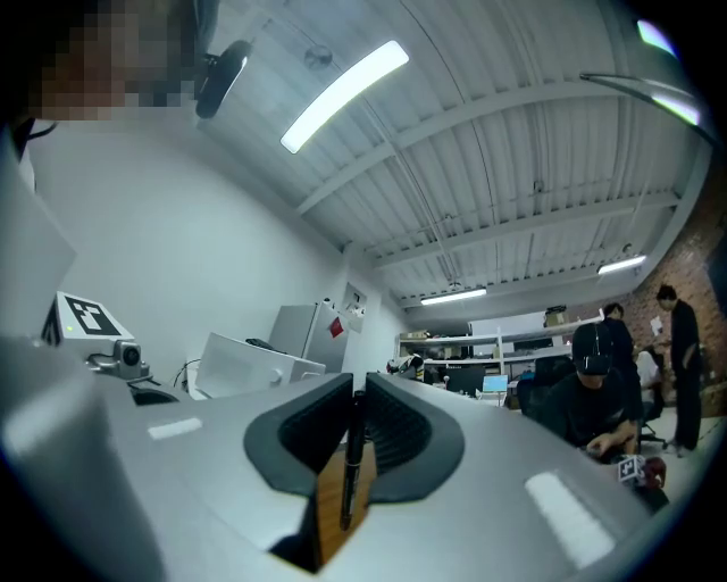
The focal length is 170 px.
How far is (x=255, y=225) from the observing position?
1.55 m

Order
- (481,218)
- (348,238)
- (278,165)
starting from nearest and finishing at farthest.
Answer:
(278,165) → (481,218) → (348,238)

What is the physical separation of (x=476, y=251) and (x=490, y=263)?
1.408 feet

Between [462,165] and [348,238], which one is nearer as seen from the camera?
[462,165]

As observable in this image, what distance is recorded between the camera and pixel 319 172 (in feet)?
5.61

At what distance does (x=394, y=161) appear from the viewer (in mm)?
1535

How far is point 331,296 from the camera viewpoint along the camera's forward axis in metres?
2.28

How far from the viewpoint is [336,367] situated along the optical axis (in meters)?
1.46

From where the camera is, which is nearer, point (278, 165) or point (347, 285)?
point (278, 165)

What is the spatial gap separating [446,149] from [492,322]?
12.107ft

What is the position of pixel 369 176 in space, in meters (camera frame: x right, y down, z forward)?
(0.062, -1.257, 1.727)

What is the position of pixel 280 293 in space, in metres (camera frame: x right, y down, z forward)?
(-0.879, 0.053, 1.686)

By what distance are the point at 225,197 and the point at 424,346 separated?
3956 mm

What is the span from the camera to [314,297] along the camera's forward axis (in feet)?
6.71

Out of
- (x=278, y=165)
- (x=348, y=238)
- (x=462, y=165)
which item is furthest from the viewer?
(x=348, y=238)

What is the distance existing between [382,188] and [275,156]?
4.236ft

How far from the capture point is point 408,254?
260.3 centimetres

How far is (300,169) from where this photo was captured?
66.41 inches

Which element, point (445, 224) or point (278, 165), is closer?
point (278, 165)

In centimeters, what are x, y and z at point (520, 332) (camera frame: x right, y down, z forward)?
(267.9, 74.9, 228.9)

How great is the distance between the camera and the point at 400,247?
264.8cm

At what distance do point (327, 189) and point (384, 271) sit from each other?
1.77 metres

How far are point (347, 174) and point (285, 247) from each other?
1.04 metres
